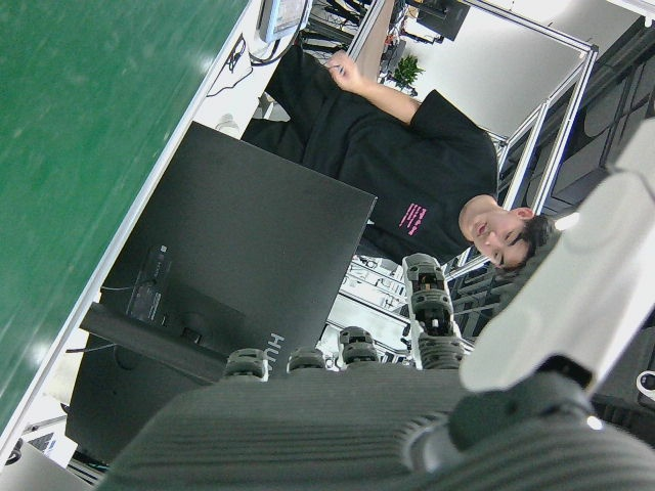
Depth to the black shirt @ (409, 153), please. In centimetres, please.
Roughly 142.7 cm from the viewpoint.
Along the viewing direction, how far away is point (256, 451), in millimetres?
It's 76 mm away.
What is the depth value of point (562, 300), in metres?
0.073 m.
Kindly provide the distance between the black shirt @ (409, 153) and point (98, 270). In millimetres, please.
Straight line: 1244 mm.
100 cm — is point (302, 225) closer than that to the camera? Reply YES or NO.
YES.
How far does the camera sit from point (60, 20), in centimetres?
Roughly 16.5 cm.
